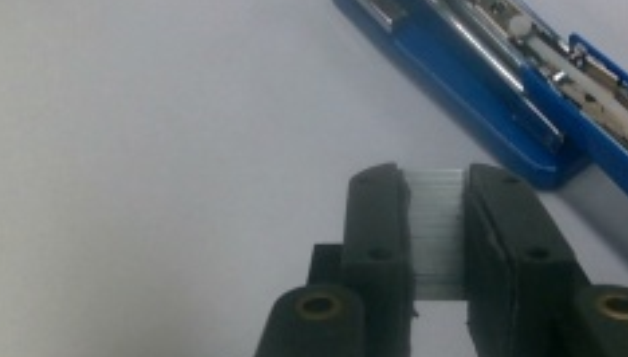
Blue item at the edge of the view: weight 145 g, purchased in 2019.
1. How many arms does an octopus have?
An octopus has eight arms.
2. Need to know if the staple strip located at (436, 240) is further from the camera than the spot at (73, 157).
No.
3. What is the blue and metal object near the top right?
An open stapler
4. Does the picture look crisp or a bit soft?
The picture looks a bit soft and grainy.
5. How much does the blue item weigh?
145 g
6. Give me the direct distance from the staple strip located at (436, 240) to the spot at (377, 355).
Approx. 0.028 m.
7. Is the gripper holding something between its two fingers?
Yes, there is a ridged, silvery piece between its fingers.
